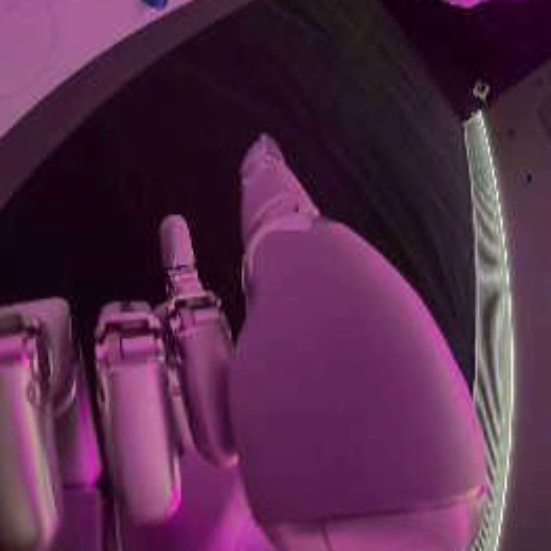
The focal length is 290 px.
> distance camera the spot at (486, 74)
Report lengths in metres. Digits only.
2.055
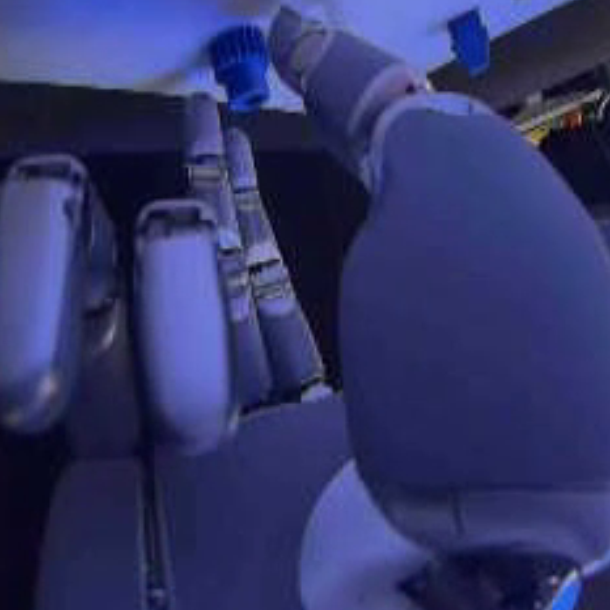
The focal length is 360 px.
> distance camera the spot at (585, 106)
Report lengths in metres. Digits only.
1.007
